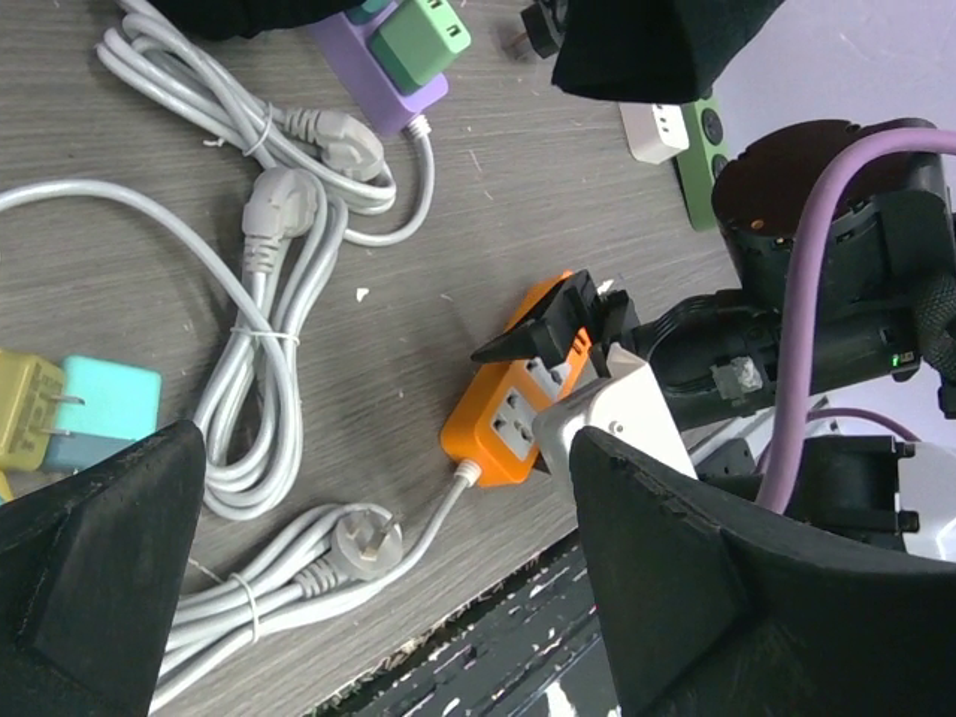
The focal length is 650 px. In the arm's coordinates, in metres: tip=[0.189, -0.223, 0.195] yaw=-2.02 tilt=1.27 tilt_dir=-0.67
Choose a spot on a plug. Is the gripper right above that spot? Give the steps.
Plug: at (366, 538)
Spot straight below the gripper: (156, 507)
Error right in the image: about 0.092 m
Error up in the image: about -0.011 m
Image right, in the arm's axes = (cos(yaw), sin(yaw)) = (cos(-2.02), sin(-2.02)) = (-0.434, -0.901)
Image up, in the arm's axes = (-sin(yaw), cos(yaw)) = (0.901, -0.434)
Move = error right * image right + error up * image up = 0.092 * (-0.434, -0.901) + (-0.011) * (0.901, -0.434) = (-0.050, -0.078) m
Goal = tip + move = (0.189, -0.223) + (-0.050, -0.078) = (0.139, -0.301) m
Length of the move = sqrt((-0.050)^2 + (-0.078)^2) = 0.093 m
Lined up (within 0.02 m)? 0.093 >= 0.02, so no
